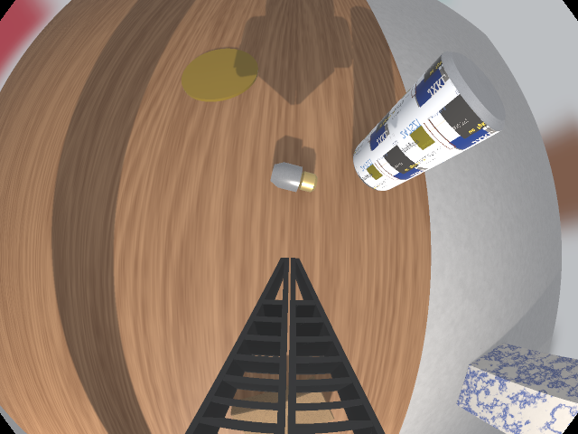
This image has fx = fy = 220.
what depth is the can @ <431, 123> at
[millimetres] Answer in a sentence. From where the picture was taken, the can @ <431, 123> is about 93 mm away.
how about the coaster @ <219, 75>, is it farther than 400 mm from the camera No
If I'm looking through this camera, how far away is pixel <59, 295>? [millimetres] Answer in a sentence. From the viewpoint of this photo, pixel <59, 295> is 132 mm away.
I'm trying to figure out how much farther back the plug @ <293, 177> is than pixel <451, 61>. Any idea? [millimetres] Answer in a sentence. The plug @ <293, 177> sits deeper in the scene than pixel <451, 61>, by 97 mm.
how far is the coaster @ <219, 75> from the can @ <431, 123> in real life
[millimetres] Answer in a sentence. From the can @ <431, 123> to the coaster @ <219, 75> it is 205 mm.
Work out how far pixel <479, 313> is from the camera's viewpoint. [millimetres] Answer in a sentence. Measured from the camera, pixel <479, 313> is 963 mm away.
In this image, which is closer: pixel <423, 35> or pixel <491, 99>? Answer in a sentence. Comparing pixel <423, 35> with pixel <491, 99>, the nearer to the camera is pixel <491, 99>.
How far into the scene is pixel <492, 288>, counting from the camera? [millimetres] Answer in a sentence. The estimated depth of pixel <492, 288> from the camera is 1007 mm.
